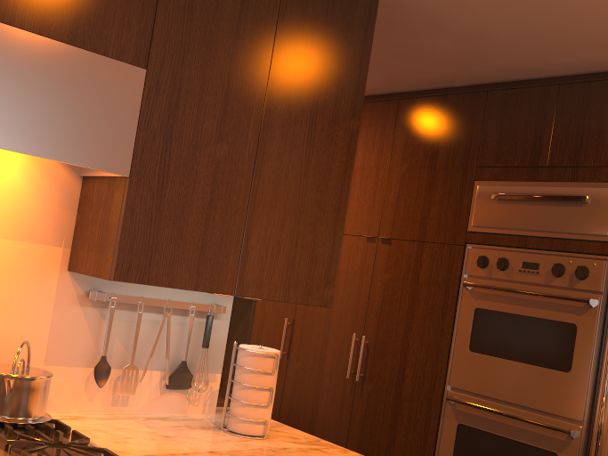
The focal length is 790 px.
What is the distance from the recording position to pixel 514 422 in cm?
364

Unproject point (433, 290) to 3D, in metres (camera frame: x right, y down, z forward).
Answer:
(0.67, 0.33, 4.11)

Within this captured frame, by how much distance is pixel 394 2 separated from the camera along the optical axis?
315 centimetres

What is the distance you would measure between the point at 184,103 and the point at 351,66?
28.3 inches

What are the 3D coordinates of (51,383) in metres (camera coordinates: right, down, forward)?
(-0.80, 0.49, 2.47)

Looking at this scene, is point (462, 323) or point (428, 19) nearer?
point (428, 19)

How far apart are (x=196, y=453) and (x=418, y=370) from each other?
2049mm

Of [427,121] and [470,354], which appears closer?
[470,354]

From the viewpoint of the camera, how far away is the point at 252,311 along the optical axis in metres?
3.15

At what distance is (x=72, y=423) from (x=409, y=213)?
7.93 feet

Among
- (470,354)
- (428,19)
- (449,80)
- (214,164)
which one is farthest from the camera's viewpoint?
(449,80)

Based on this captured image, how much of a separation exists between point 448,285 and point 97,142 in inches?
92.0

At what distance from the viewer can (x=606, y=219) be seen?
347cm

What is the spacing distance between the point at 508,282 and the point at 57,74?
8.04 ft

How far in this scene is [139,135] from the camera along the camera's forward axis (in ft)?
7.50

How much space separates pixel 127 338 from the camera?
2.64 meters

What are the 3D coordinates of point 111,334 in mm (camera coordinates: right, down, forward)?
(-641, 355, 2598)

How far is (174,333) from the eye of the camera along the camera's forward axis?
2.76 metres

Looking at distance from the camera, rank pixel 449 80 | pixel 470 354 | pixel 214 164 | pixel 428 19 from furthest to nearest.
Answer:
1. pixel 449 80
2. pixel 470 354
3. pixel 428 19
4. pixel 214 164

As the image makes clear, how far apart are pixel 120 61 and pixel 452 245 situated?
231 cm

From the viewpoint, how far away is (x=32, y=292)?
2410 mm

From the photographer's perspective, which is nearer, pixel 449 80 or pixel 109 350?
pixel 109 350

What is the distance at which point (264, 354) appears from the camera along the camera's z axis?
261cm
